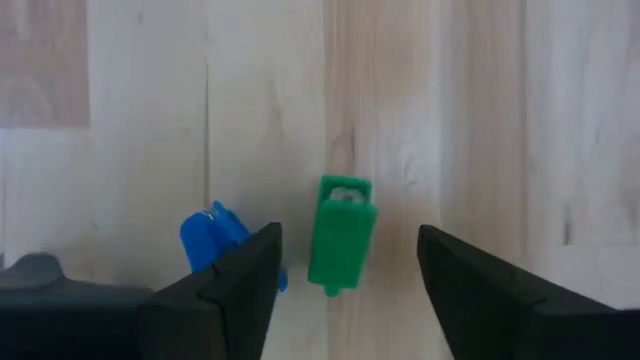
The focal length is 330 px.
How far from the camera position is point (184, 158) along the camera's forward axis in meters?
0.121

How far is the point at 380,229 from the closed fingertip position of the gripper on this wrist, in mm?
18

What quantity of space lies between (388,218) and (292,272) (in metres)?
0.042

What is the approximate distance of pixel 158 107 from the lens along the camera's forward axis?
0.120 m

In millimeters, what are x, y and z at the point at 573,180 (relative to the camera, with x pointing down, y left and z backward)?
(-1, -98, -125)

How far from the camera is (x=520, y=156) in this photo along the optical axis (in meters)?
0.124

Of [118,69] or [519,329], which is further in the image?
[118,69]

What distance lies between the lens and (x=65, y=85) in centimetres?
11.9

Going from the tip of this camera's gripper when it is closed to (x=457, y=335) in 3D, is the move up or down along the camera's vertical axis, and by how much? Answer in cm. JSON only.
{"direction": "down", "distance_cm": 2.0}

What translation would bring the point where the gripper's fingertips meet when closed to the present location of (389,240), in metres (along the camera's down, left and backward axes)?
(0.004, -0.015, -0.014)

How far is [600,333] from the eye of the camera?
4.4 centimetres

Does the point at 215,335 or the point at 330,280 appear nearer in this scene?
the point at 215,335

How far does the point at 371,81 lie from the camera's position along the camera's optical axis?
0.401 feet

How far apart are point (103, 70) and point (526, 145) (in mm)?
162

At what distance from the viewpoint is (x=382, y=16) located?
4.79 inches

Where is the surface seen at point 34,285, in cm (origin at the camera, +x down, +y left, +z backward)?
(3.3, 9.1, -10.2)

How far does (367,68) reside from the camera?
122mm

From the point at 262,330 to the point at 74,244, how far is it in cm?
8.6

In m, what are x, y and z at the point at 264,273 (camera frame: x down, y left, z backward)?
(0.024, 0.015, -0.084)

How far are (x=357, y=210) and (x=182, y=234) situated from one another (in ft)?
0.187

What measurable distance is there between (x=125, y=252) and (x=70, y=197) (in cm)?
2.9

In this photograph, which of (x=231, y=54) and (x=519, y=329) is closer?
(x=519, y=329)

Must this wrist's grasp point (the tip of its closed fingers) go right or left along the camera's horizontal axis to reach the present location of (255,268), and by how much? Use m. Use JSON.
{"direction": "left", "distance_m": 0.026}

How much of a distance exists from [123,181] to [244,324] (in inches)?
3.22

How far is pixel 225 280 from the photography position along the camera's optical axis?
6.7 cm
